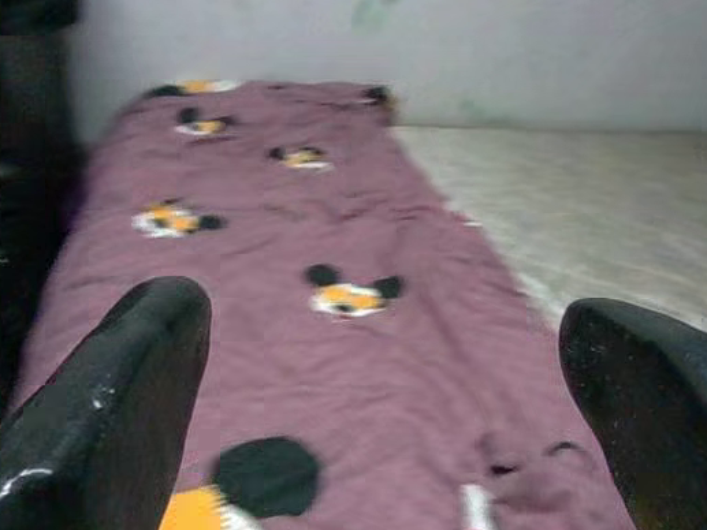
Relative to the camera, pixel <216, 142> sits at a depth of 112.4 cm.
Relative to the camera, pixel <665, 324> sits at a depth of 7.9 cm.
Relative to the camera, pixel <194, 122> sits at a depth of 117.9 cm.
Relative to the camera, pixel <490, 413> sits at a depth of 56.6 cm.
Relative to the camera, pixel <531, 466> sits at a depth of 44.4 cm.
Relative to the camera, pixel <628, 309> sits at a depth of 8.8 cm.
